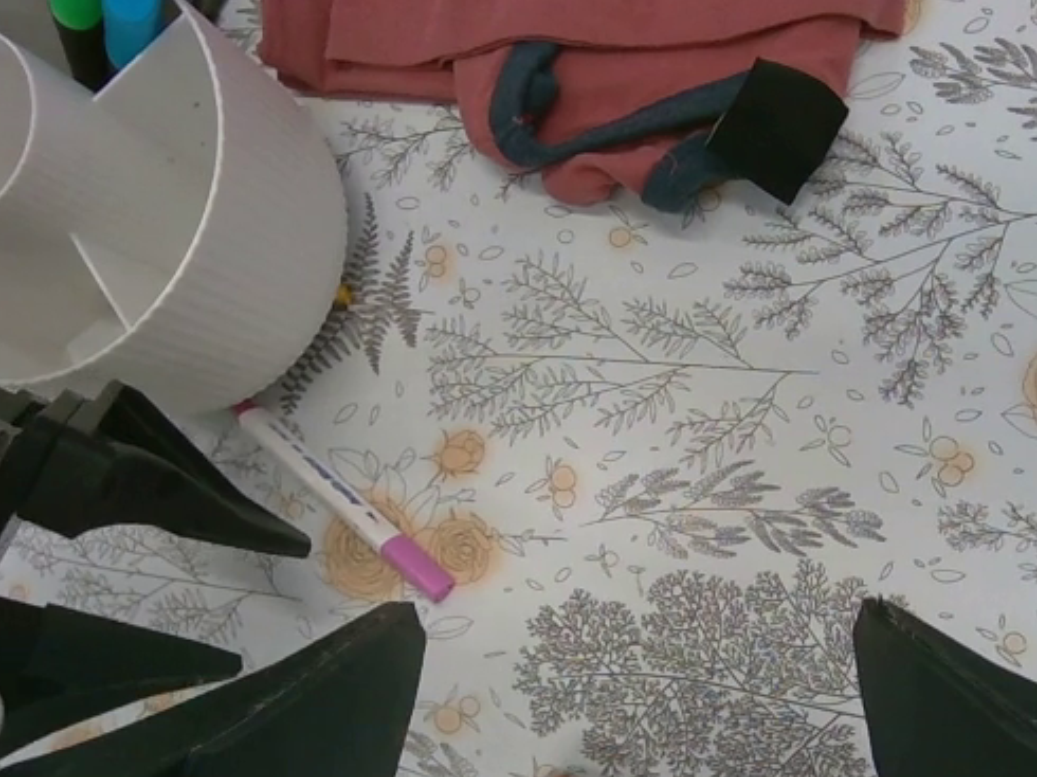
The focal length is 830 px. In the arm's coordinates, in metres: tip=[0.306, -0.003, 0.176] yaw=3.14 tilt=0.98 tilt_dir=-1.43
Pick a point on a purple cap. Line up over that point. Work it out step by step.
Purple cap: at (401, 551)
Where the gripper would land: (734, 603)
Gap right in the picture ≈ -0.131 m
Gap up in the picture ≈ 0.020 m
Picture right, in the arm's axes = (cos(yaw), sin(yaw)) = (cos(3.14), sin(3.14)) = (-1.000, 0.002)
Picture up, in the arm's axes = (-sin(yaw), cos(yaw)) = (-0.002, -1.000)
Move = gap right · picture right + gap up · picture up = -0.131 · (-1.000, 0.002) + 0.020 · (-0.002, -1.000) = (0.131, -0.020) m
New position = tip + move = (0.306, -0.003) + (0.131, -0.020) = (0.437, -0.023) m
Distance to move = √(0.131² + (-0.020)²) = 0.133 m
Lined up before moving (within 0.02 m)? 0.133 ≥ 0.02, so no
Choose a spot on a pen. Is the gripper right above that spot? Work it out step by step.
Pen: at (259, 424)
Where the gripper would land: (734, 603)
Gap right in the picture ≈ -0.195 m
Gap up in the picture ≈ 0.073 m
Picture right, in the arm's axes = (cos(yaw), sin(yaw)) = (cos(3.14), sin(3.14)) = (-1.000, 0.002)
Picture up, in the arm's axes = (-sin(yaw), cos(yaw)) = (-0.002, -1.000)
Move = gap right · picture right + gap up · picture up = -0.195 · (-1.000, 0.002) + 0.073 · (-0.002, -1.000) = (0.195, -0.073) m
New position = tip + move = (0.306, -0.003) + (0.195, -0.073) = (0.501, -0.076) m
Distance to move = √(0.195² + (-0.073)²) = 0.208 m
Lined up (within 0.02 m)? 0.208 ≥ 0.02, so no
